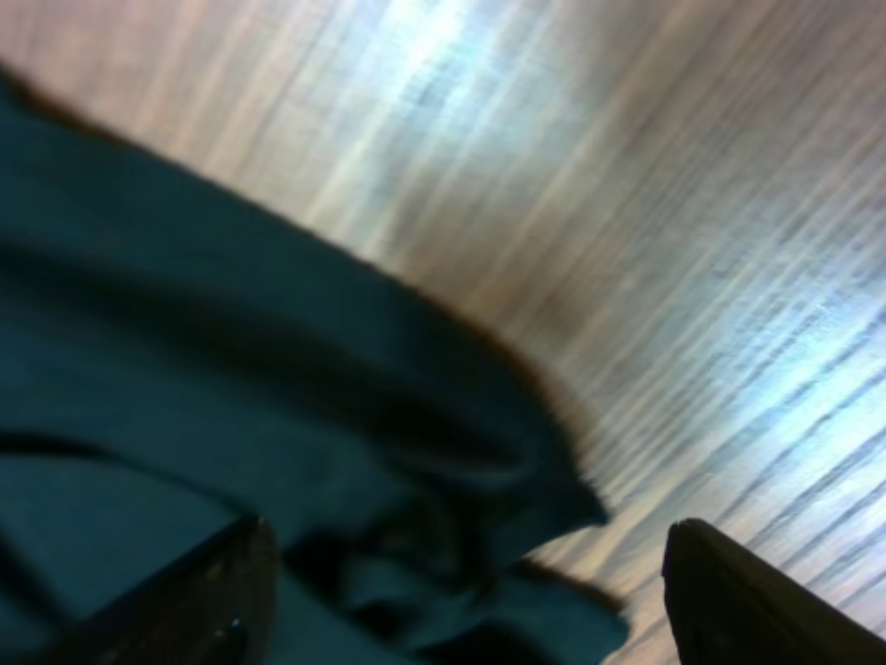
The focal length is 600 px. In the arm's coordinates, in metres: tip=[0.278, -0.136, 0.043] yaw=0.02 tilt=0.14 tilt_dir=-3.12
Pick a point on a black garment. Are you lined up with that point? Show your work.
Black garment: at (165, 375)
Where the gripper would land: (499, 391)
Error right in the image ≈ -0.085 m
Error up in the image ≈ -0.003 m
Image right, in the arm's axes = (cos(yaw), sin(yaw)) = (cos(0.02), sin(0.02)) = (1.000, 0.020)
Image up, in the arm's axes = (-sin(yaw), cos(yaw)) = (-0.020, 1.000)
Move = error right * image right + error up * image up = -0.085 * (1.000, 0.020) + (-0.003) * (-0.020, 1.000) = (-0.085, -0.005) m
Target = tip + move = (0.278, -0.136) + (-0.085, -0.005) = (0.193, -0.141) m
Length of the move = sqrt((-0.085)^2 + (-0.005)^2) = 0.085 m
Lined up (within 0.02 m)? 0.085 >= 0.02, so no
